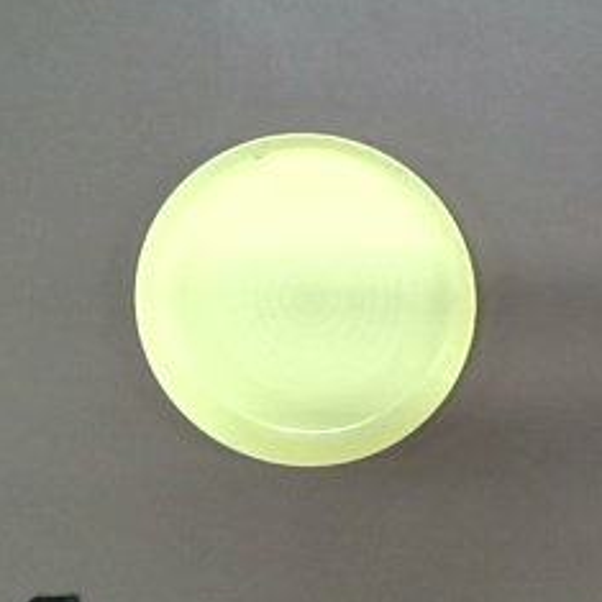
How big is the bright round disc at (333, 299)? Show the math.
Real span ≈ 18.6 cm
Edge pixels: (137, 299), (475, 299)
Span in pixels = 475 − 137 = 338 px
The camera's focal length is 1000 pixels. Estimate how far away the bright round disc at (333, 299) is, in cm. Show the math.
Depth = focal length × real span / span in pixels = 1000 × 18.6 / 338 = 55.0 cm
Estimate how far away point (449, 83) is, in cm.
54.1
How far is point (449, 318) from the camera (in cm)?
55.2
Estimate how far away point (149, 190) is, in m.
0.548
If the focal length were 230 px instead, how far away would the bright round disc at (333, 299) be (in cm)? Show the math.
Depth = focal length × real span / span in pixels = 230 × 18.6 / 338 = 12.7 cm
